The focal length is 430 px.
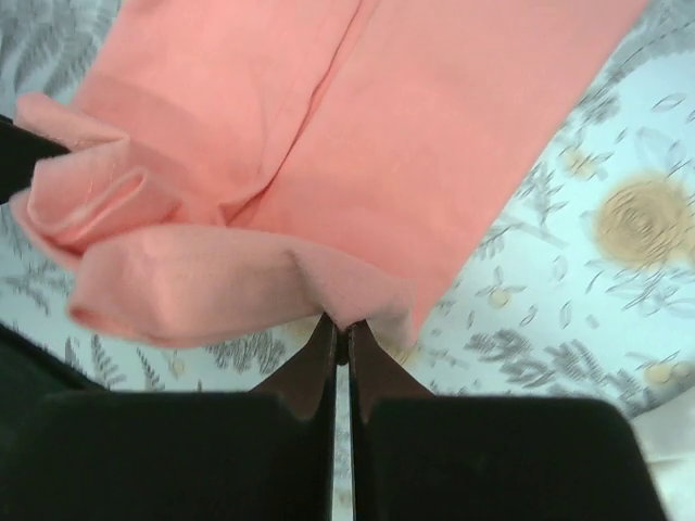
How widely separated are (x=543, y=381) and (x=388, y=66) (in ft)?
0.60

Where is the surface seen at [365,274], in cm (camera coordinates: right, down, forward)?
(0.6, 0.3, 14.3)

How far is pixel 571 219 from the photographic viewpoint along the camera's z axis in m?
0.21

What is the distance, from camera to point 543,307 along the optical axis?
0.720ft

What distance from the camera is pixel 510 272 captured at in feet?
0.72

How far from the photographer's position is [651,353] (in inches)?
8.46

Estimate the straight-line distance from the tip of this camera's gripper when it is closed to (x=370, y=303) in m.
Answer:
0.01

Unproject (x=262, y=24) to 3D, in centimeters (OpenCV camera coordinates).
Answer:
(-4.4, -12.5, 22.0)

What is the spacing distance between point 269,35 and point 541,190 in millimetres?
160

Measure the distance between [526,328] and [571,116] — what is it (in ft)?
0.35

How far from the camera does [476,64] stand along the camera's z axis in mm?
208

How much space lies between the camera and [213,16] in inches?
8.76

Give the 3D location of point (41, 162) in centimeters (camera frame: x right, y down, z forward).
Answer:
(-11.8, -4.0, 16.3)

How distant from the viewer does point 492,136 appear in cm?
21.2

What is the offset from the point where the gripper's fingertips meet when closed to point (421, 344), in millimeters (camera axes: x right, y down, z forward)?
(41, 24, 82)

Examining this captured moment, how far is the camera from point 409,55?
0.696 feet

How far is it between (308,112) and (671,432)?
24.2 centimetres

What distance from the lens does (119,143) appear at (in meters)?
0.18

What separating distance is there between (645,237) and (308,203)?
0.17 m

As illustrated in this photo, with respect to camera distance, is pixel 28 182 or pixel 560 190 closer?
pixel 28 182

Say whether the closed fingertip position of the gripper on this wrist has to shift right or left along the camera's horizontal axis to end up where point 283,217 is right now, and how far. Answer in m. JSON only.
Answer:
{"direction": "left", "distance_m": 0.033}

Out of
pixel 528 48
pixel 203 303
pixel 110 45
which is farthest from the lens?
pixel 110 45

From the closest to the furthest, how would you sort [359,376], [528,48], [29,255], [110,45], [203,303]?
[359,376], [203,303], [528,48], [110,45], [29,255]

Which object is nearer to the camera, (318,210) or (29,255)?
(318,210)

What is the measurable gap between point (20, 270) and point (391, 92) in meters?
0.25

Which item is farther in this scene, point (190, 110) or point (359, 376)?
point (190, 110)

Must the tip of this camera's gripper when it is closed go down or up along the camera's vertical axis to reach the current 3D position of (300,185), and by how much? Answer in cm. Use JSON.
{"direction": "up", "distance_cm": 6.2}
